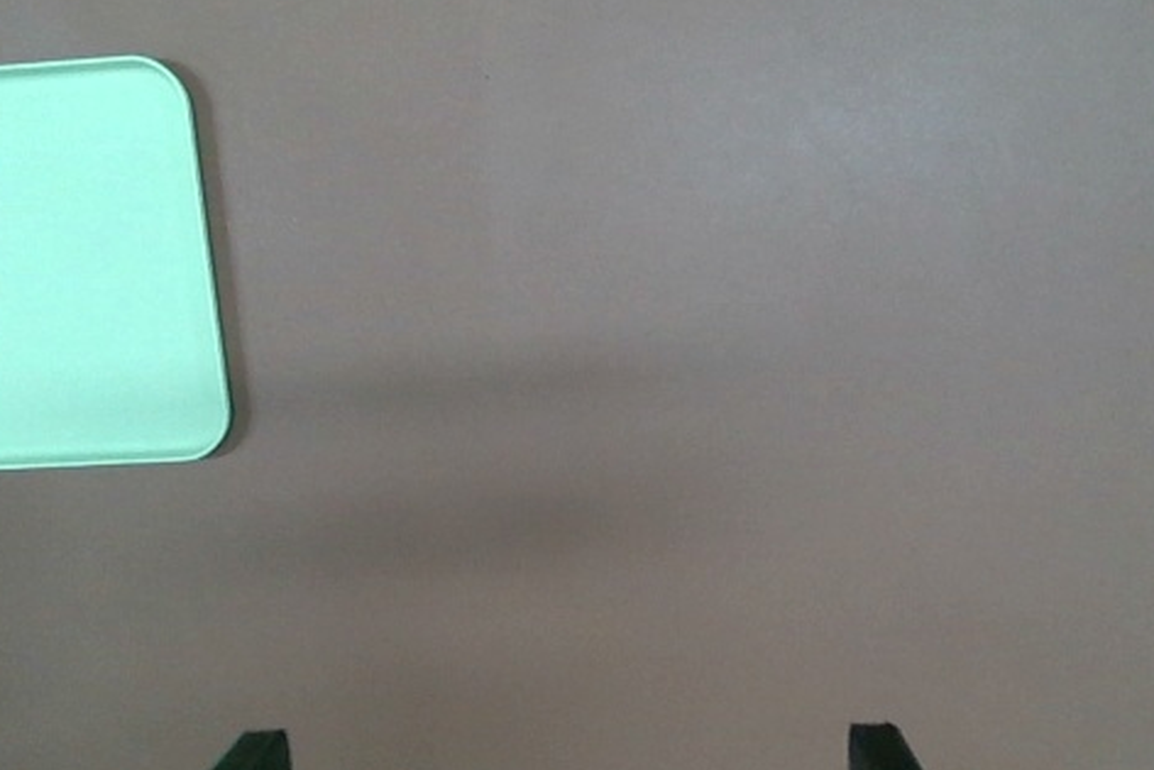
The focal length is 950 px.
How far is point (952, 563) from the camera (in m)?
0.635
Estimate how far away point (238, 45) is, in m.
0.604
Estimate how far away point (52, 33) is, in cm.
61.1
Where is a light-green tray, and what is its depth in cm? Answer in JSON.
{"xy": [33, 323], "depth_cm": 64.1}
